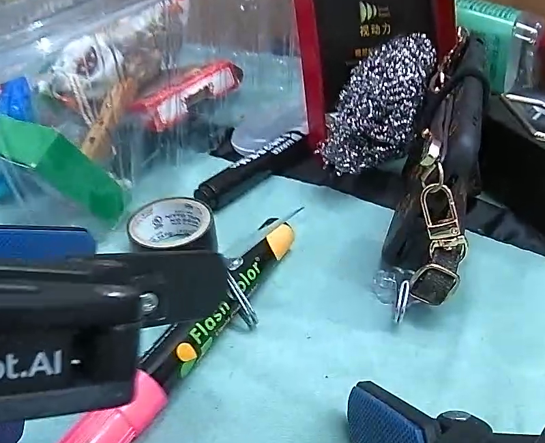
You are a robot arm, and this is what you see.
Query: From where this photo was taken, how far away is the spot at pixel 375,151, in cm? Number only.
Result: 25.4
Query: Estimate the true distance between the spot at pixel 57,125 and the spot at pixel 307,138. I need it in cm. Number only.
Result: 14.4
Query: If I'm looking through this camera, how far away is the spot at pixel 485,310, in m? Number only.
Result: 0.195
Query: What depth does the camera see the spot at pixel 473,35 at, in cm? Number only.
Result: 26.1
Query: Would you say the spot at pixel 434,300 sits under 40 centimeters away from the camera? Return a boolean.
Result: True
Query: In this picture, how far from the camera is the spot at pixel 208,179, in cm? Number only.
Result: 26.0
